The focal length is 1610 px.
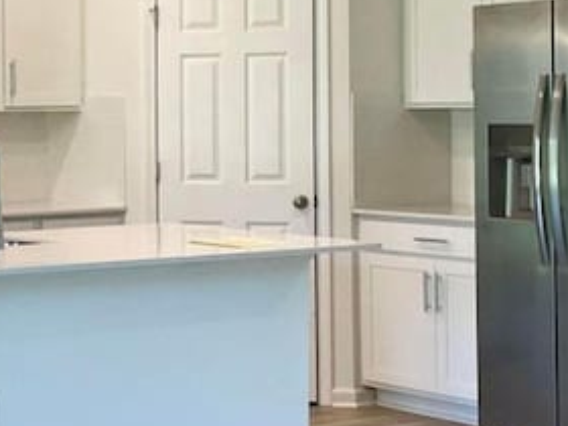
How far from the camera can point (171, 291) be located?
5.07m

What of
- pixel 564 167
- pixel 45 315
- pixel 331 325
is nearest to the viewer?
pixel 45 315

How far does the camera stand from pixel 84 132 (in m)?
7.43

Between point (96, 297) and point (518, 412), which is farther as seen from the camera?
point (518, 412)

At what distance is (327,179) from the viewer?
278 inches

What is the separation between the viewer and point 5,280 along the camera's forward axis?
470cm

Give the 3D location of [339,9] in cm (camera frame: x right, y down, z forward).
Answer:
(24, -88, 702)

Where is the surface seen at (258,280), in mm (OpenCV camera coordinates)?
(-83, 223, 5291)

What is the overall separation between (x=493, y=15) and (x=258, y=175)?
153cm

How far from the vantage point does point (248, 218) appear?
23.4ft

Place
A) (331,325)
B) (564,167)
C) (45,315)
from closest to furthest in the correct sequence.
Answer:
(45,315) < (564,167) < (331,325)

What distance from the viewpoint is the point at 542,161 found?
5760 millimetres

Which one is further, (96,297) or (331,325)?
(331,325)

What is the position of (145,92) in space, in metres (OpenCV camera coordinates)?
(-0.62, -0.54, 7.19)

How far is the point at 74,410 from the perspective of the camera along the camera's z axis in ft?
16.0

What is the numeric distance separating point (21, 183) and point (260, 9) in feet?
4.77

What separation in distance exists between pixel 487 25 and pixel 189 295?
169 cm

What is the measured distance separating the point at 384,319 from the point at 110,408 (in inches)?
86.7

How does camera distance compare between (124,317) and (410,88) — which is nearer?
(124,317)

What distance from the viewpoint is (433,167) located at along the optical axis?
24.0 feet

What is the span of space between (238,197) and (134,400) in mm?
2258

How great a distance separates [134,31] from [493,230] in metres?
2.04

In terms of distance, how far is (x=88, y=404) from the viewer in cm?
490
